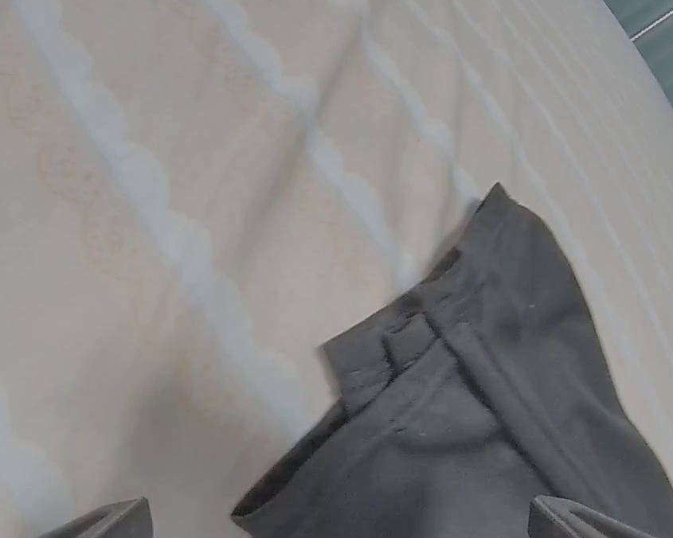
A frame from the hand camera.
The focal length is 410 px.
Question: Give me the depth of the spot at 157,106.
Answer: The spot at 157,106 sits about 138 millimeters away.

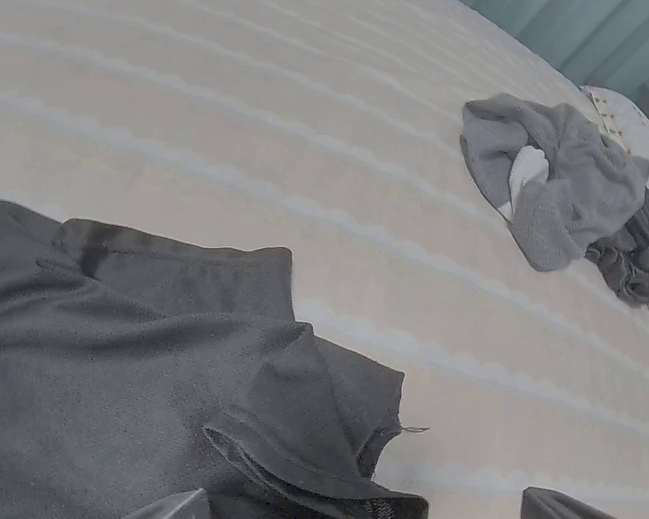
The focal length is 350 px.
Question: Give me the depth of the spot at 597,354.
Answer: The spot at 597,354 sits about 279 millimeters away.

